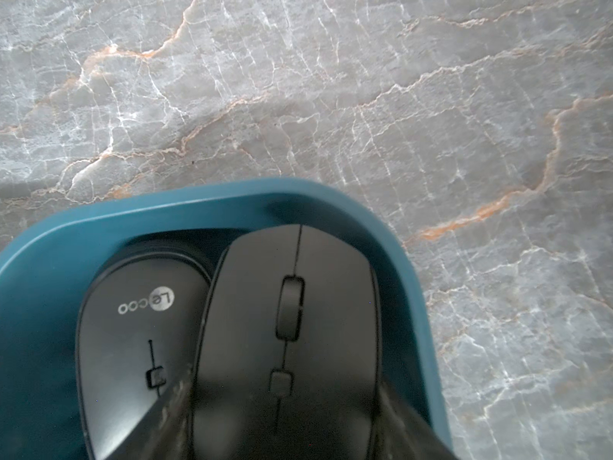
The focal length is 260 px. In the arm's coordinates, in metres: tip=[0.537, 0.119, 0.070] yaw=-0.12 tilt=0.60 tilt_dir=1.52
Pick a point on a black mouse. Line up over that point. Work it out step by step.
Black mouse: at (288, 302)
Going straight down, the gripper lands at: (285, 377)
Offset right in the image ≈ 0.001 m
Offset up in the image ≈ 0.028 m
Image right, in the arm's axes = (cos(yaw), sin(yaw)) = (cos(-0.12), sin(-0.12)) = (0.993, -0.120)
Image up, in the arm's axes = (-sin(yaw), cos(yaw)) = (0.120, 0.993)
Move = offset right × image right + offset up × image up = 0.001 × (0.993, -0.120) + 0.028 × (0.120, 0.993) = (0.004, 0.028) m
Target = tip + move = (0.537, 0.119) + (0.004, 0.028) = (0.541, 0.147) m
Distance to move = √(0.004² + 0.028²) = 0.028 m
Lined up before moving (within 0.02 m)? 0.028 ≥ 0.02, so no
